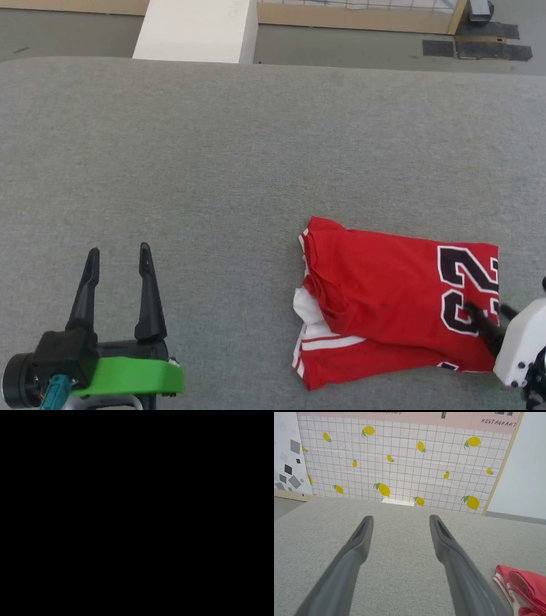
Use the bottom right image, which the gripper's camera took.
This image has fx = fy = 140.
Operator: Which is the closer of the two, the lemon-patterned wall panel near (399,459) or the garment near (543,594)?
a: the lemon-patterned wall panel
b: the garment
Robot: b
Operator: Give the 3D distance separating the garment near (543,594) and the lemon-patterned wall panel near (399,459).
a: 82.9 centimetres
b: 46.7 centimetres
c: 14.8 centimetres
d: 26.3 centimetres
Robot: a
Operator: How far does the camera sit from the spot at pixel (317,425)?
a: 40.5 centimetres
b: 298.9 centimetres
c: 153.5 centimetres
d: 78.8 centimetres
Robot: d
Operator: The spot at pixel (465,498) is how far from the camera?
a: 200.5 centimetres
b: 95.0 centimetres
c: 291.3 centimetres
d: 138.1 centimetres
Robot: b
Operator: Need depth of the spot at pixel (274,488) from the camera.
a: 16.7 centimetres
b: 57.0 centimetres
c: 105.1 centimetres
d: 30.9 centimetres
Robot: c
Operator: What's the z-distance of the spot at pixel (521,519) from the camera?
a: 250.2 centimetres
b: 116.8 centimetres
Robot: b
